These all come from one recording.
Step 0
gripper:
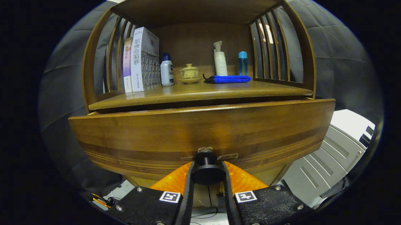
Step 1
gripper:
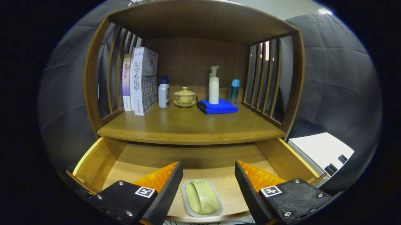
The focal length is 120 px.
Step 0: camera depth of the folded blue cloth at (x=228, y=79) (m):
0.34
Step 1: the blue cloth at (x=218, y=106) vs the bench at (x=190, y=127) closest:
bench
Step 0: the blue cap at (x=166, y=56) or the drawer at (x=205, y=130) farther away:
blue cap
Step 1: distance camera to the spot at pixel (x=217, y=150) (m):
0.38
